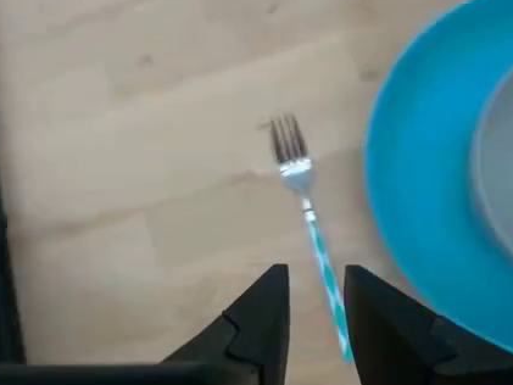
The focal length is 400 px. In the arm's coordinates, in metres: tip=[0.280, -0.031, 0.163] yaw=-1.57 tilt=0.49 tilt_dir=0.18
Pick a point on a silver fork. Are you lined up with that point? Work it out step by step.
Silver fork: pixel (304, 195)
Where the gripper would land: (321, 276)
Error right in the image ≈ -0.012 m
Error up in the image ≈ 0.058 m
Image right, in the arm's axes = (cos(yaw), sin(yaw)) = (cos(-1.57), sin(-1.57)) = (0.001, -1.000)
Image up, in the arm's axes = (-sin(yaw), cos(yaw)) = (1.000, 0.001)
Move = error right × image right + error up × image up = -0.012 × (0.001, -1.000) + 0.058 × (1.000, 0.001) = (0.058, 0.012) m
Target = tip + move = (0.280, -0.031) + (0.058, 0.012) = (0.338, -0.019) m
Length of the move = √(0.058² + 0.012²) = 0.059 m
Lined up (within 0.02 m)? 0.059 ≥ 0.02, so no
